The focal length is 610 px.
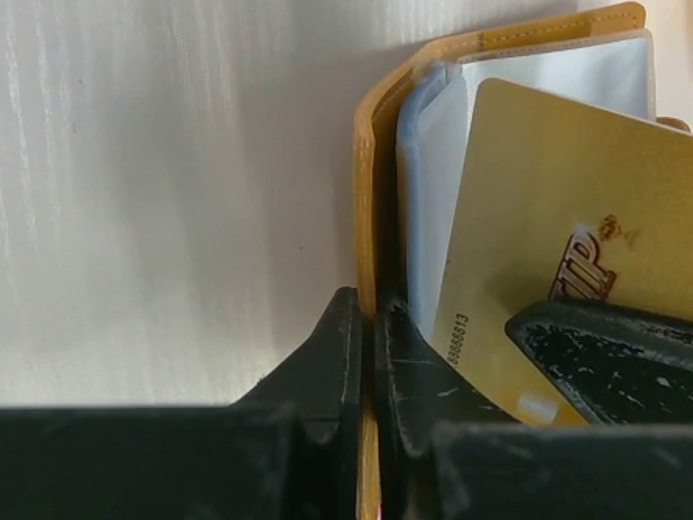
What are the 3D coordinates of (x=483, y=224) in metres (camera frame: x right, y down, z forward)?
(0.026, -0.007, 0.116)

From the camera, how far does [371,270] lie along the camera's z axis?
0.395 ft

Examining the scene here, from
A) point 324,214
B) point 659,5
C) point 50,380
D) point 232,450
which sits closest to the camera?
point 232,450

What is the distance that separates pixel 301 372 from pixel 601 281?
0.183 feet

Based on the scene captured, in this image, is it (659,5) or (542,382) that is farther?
(659,5)

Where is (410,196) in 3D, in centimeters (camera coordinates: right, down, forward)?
(1.3, -1.3, 11.9)

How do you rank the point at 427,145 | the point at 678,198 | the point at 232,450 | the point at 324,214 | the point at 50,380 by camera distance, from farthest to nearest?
the point at 324,214 > the point at 50,380 > the point at 427,145 > the point at 678,198 > the point at 232,450

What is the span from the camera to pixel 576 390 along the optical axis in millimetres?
111

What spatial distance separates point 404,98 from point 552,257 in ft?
0.151

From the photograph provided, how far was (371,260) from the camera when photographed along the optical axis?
12.0cm

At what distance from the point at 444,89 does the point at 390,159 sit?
0.025 meters

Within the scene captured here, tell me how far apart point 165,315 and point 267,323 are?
0.029m

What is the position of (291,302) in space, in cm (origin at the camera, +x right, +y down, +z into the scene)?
(-1.6, 1.2, 17.7)

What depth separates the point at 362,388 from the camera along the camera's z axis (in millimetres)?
90

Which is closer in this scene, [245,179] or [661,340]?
[661,340]

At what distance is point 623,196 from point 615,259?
0.038 feet

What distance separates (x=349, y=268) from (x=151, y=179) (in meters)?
0.066

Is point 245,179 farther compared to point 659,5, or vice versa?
point 659,5

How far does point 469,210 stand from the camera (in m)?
0.116

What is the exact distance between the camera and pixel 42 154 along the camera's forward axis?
129mm

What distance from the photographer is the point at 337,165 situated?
0.169 m

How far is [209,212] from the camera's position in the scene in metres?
0.154

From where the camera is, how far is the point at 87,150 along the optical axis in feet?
0.438
